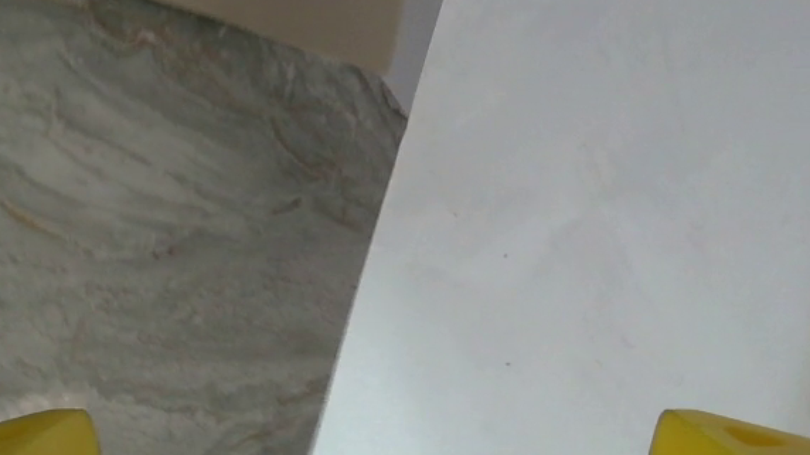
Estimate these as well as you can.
Current distance from fingertips to the lifted sheet at x=599, y=217?

Around 134 mm, I'd say.

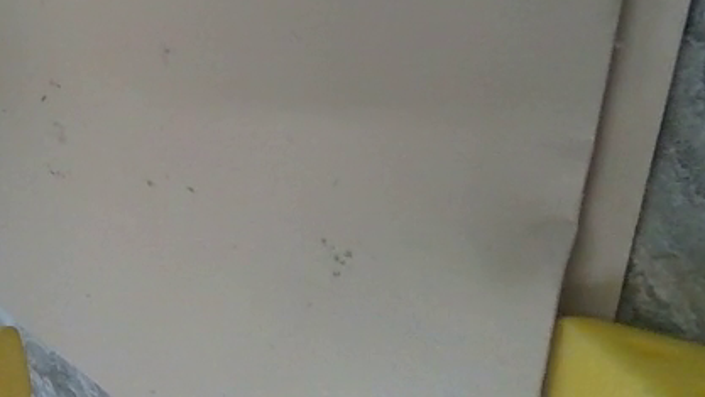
Current distance from fingertips to the cover at x=278, y=34?

Around 51 mm, I'd say.

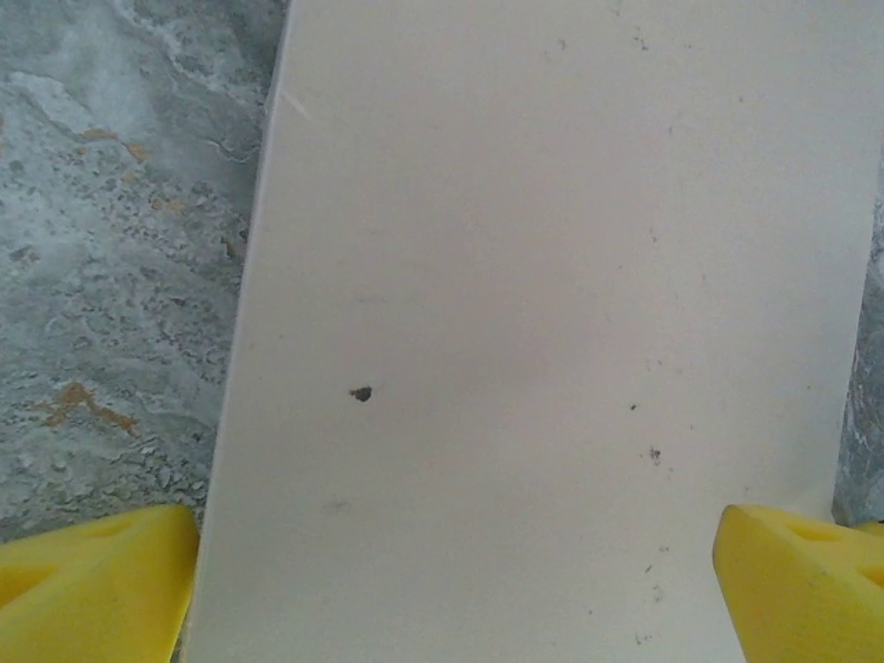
Current distance from fingertips to the folder cover at x=554, y=303?

Around 67 mm, I'd say.

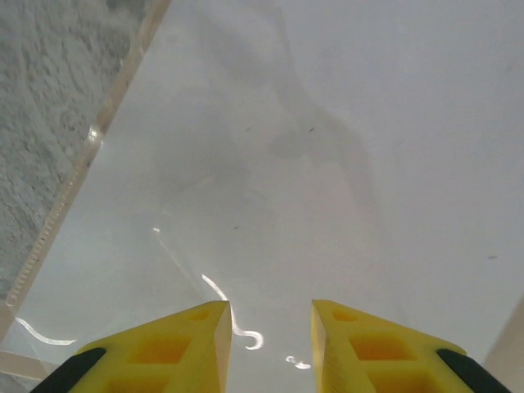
Current distance from fingertips to the white sheet at x=327, y=147?

Around 75 mm, I'd say.

